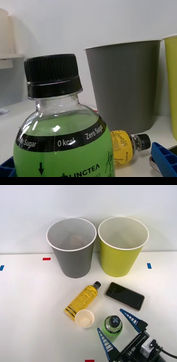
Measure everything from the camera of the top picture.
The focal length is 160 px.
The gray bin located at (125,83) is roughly 16.8 cm across.
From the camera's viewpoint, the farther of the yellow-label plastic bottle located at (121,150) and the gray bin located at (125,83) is the gray bin.
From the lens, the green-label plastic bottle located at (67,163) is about 9.7 cm away.
